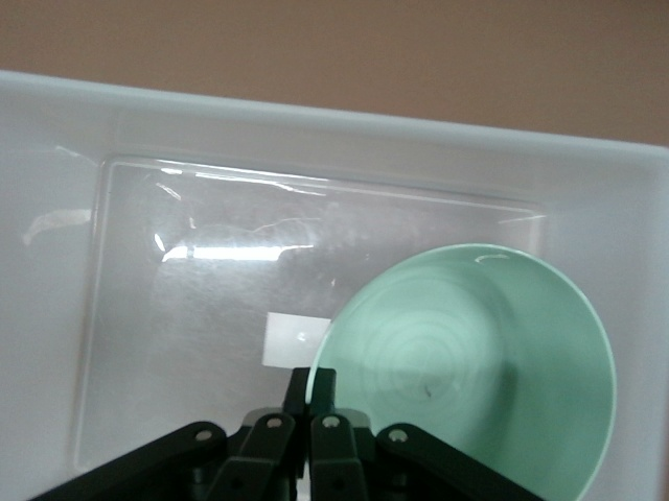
Determine whether point (221, 164) is positioned farther from the camera than the bowl near (481, 356). (Y/N)
Y
Say how much deeper the white sticker near (287, 340) sits than point (281, 423).
6.1 inches
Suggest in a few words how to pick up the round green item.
Pinch its rim and lift gently.
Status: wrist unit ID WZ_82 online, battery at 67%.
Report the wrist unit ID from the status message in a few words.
The unit ID is WZ_82.
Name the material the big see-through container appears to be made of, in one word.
Plastic
Of point (326, 204) and point (435, 328), which lies nearer to the camera?
Point (435, 328)
Give an estimate of the distance between the bowl near (481, 356) and the tub near (157, 157).
9.2 inches
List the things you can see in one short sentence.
A pale green bowl, a clear bin, a small white square and a black gripper are in view.
